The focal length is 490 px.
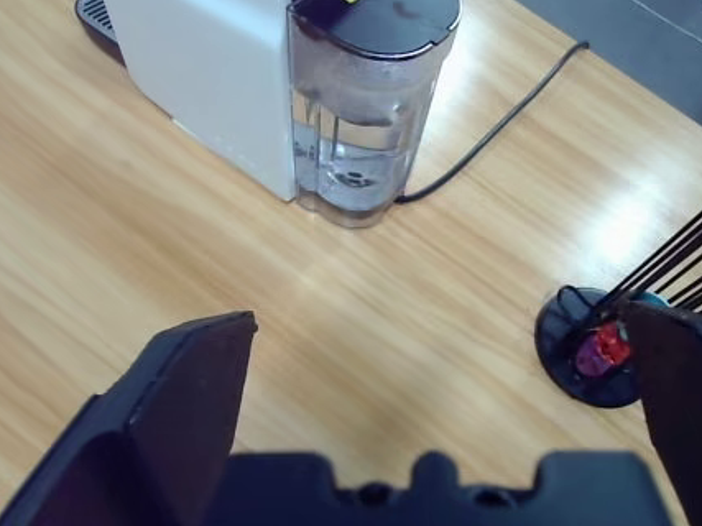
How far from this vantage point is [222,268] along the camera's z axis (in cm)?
40.0

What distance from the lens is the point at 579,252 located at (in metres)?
0.442

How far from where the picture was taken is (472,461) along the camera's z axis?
0.332m

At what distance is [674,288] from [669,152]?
7.24 inches

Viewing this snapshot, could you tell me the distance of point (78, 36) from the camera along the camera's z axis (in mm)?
513

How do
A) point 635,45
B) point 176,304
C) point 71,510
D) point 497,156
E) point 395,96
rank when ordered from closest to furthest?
point 71,510
point 395,96
point 176,304
point 497,156
point 635,45

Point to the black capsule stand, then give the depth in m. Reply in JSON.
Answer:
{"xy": [568, 362], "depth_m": 0.370}

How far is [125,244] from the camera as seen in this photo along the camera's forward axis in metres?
0.404

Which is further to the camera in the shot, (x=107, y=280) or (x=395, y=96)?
(x=107, y=280)

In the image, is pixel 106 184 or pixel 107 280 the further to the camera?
pixel 106 184

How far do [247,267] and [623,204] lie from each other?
372mm

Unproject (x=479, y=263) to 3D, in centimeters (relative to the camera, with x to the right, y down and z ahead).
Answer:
(11.2, 0.0, 42.5)

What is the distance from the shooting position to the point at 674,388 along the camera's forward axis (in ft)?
0.297

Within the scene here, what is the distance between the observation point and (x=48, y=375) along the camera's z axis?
347mm

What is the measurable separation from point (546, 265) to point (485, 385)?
13.6 centimetres

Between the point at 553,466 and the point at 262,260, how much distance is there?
1.200 ft

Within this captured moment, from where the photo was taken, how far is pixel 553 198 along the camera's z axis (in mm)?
473

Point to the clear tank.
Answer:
[362,109]

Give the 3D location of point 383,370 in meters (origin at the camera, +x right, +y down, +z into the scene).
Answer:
(0.024, 0.081, 0.365)
